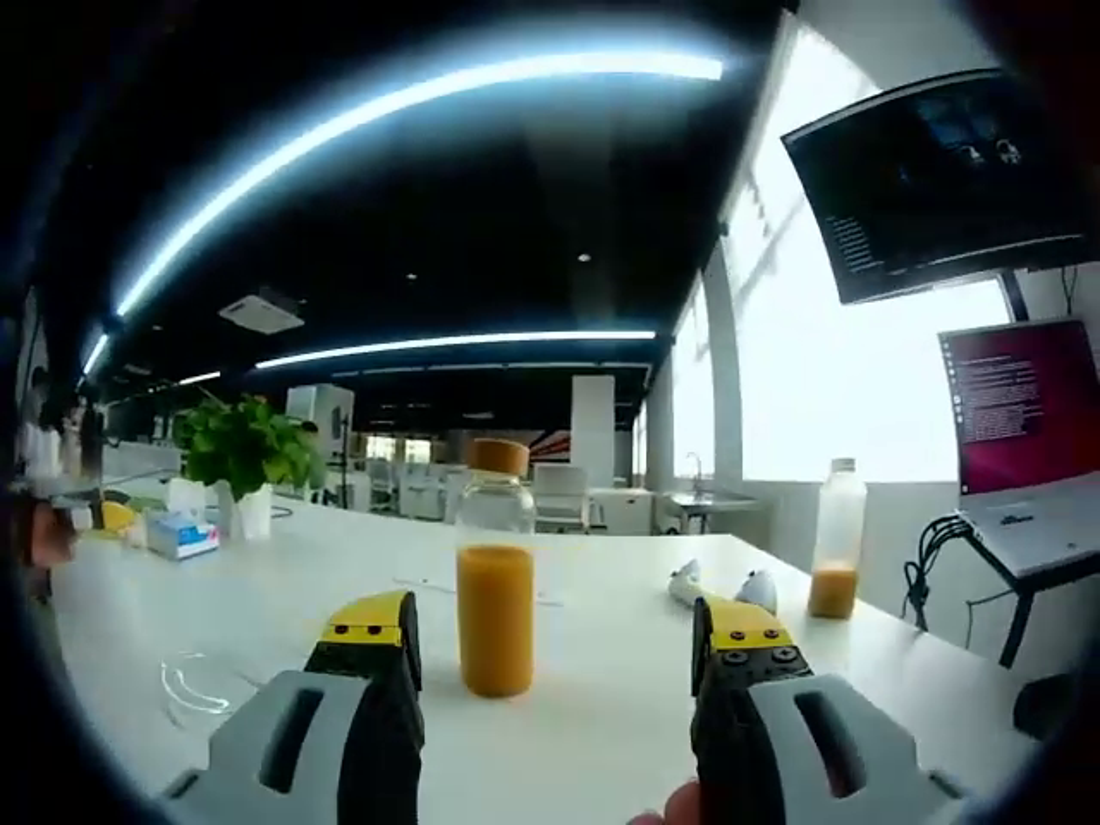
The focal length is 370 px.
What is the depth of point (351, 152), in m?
1.51
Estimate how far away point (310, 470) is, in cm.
65.0
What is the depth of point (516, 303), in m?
3.71
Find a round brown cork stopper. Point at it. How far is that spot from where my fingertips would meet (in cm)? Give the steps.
Where the fingertips would meet: at (596, 573), depth ≈ 12.8 cm
Round brown cork stopper: at (490, 454), depth ≈ 27.5 cm
Ahead = object depth - fingertip depth = 27.5 - 12.8 = 14.7 cm
Right of the fingertips ≈ -6.9 cm
Down from the fingertips ≈ -3.2 cm
Straight-line distance = √(ahead² + right² + down²) = √(14.7² + (-6.9)² + (-3.2)²) = 16.6 cm
